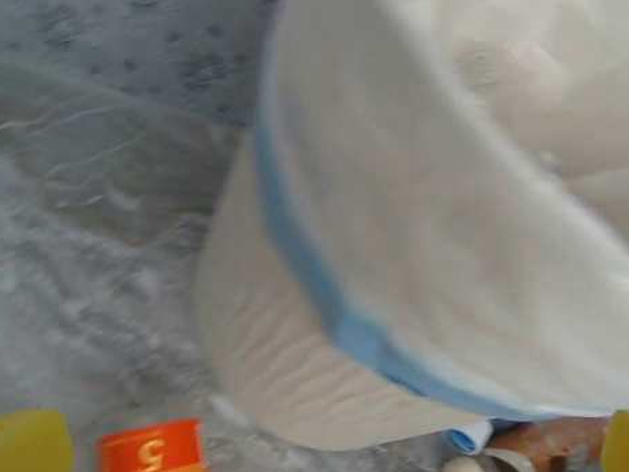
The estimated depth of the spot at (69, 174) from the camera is 41.1 cm.
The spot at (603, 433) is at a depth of 42.7 cm.
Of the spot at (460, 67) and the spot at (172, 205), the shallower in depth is the spot at (460, 67).
